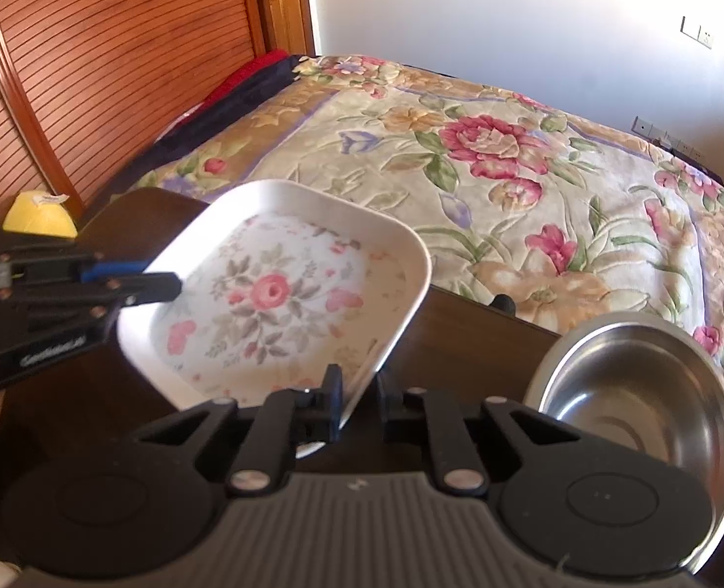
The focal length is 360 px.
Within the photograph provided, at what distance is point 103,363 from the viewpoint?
0.182m

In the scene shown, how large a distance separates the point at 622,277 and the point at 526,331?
20.10 inches

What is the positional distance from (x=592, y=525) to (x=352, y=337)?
0.129 m

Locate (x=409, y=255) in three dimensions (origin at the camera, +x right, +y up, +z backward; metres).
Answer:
(0.023, 0.018, -0.175)

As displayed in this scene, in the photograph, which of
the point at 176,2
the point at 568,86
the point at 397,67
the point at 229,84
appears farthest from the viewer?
the point at 568,86

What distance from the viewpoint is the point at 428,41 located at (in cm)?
147.2

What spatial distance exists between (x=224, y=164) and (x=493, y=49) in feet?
4.716

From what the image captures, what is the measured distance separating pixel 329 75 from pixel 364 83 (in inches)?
4.36

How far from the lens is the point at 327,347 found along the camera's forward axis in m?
0.160

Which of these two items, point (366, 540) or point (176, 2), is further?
point (176, 2)

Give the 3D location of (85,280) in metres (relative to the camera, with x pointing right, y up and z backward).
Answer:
(-0.149, 0.006, -0.154)

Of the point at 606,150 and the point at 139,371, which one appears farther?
the point at 606,150

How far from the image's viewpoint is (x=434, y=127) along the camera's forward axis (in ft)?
2.575

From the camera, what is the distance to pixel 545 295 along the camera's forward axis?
51.6cm

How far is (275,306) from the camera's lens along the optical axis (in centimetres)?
17.7

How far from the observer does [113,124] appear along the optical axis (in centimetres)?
60.2

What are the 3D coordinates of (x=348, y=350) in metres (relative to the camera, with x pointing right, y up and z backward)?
(-0.006, -0.025, -0.158)

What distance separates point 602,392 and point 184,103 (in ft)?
3.260

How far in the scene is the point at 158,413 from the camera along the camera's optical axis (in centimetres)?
16.3

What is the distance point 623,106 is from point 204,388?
1896 millimetres

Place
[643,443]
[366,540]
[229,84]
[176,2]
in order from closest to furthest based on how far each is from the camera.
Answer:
1. [366,540]
2. [643,443]
3. [176,2]
4. [229,84]

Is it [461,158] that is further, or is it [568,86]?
[568,86]

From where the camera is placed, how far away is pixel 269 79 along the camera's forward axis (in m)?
0.861
